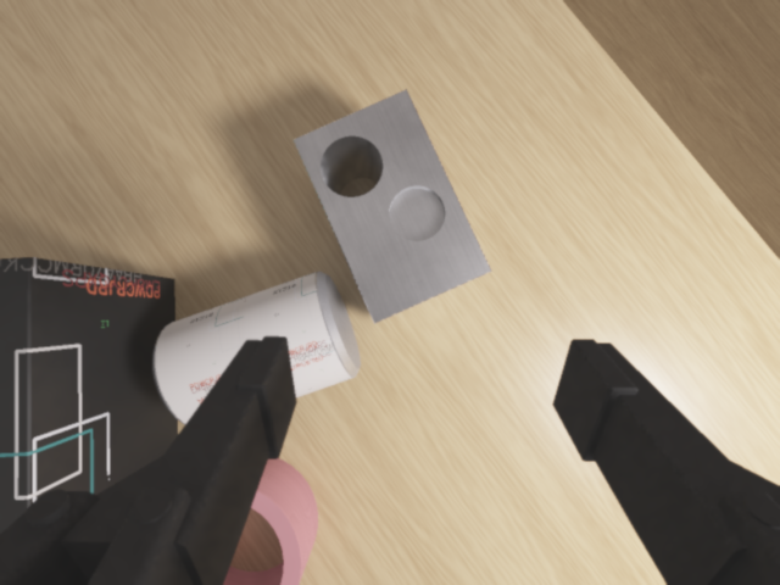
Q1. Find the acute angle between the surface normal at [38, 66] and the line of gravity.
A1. about 0°

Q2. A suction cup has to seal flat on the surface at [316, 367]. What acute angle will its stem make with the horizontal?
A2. about 55°

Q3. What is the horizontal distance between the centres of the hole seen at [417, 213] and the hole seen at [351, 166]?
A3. about 4.8 cm

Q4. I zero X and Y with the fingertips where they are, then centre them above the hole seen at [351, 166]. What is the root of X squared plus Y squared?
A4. about 10.9 cm

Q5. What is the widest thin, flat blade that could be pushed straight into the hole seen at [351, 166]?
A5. about 3.8 cm

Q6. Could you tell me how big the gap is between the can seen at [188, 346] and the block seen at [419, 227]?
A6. about 1.8 cm

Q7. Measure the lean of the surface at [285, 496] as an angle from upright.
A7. about 0°

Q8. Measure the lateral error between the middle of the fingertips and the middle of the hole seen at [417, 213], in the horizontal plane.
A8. about 7.5 cm

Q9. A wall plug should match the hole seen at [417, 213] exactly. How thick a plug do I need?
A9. about 3.3 cm

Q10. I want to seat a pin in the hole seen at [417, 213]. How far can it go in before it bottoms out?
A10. about 0.5 cm

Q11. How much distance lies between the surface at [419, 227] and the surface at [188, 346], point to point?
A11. about 15.2 cm

